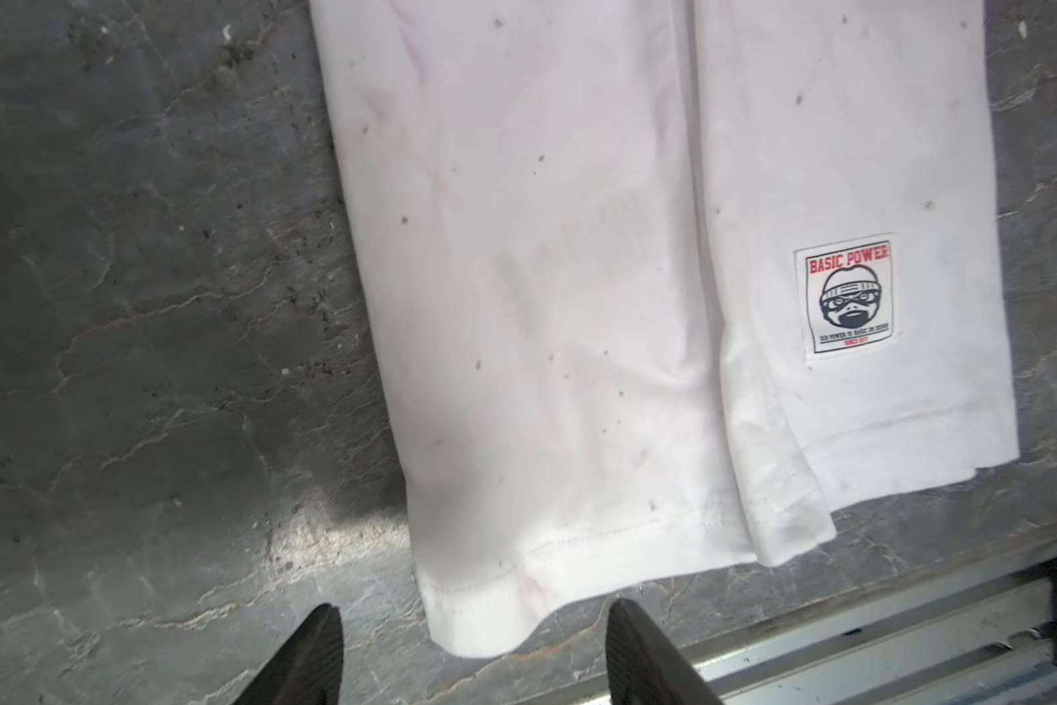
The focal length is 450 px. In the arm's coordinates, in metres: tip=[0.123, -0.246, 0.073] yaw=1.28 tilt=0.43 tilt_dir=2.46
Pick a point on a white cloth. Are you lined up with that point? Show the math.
White cloth: pixel (606, 168)
Going straight down, the gripper lands at: (439, 534)
Offset right in the picture: about 0.056 m
Offset up in the picture: about 0.113 m
Picture right, in the arm's axes = (cos(yaw), sin(yaw)) = (cos(1.28), sin(1.28)) = (0.287, 0.958)
Picture up, in the arm's axes = (-sin(yaw), cos(yaw)) = (-0.958, 0.287)
Move = offset right * picture right + offset up * picture up = 0.056 * (0.287, 0.958) + 0.113 * (-0.958, 0.287) = (-0.092, 0.086) m
New position = tip + move = (0.123, -0.246) + (-0.092, 0.086) = (0.031, -0.160) m
Length of the move = sqrt((-0.092)^2 + 0.086^2) = 0.126 m
Lined up (within 0.02 m)? 0.126 >= 0.02, so no
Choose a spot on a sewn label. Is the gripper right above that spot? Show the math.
Sewn label: pixel (846, 273)
Going straight down, the gripper lands at: (439, 534)
Offset right in the picture: about 0.153 m
Offset up in the picture: about 0.083 m
Picture right, in the arm's axes = (cos(yaw), sin(yaw)) = (cos(1.28), sin(1.28)) = (0.287, 0.958)
Picture up, in the arm's axes = (-sin(yaw), cos(yaw)) = (-0.958, 0.287)
Move = offset right * picture right + offset up * picture up = 0.153 * (0.287, 0.958) + 0.083 * (-0.958, 0.287) = (-0.036, 0.170) m
New position = tip + move = (0.123, -0.246) + (-0.036, 0.170) = (0.087, -0.076) m
Length of the move = sqrt((-0.036)^2 + 0.170^2) = 0.174 m
Lined up (within 0.02 m)? 0.174 >= 0.02, so no
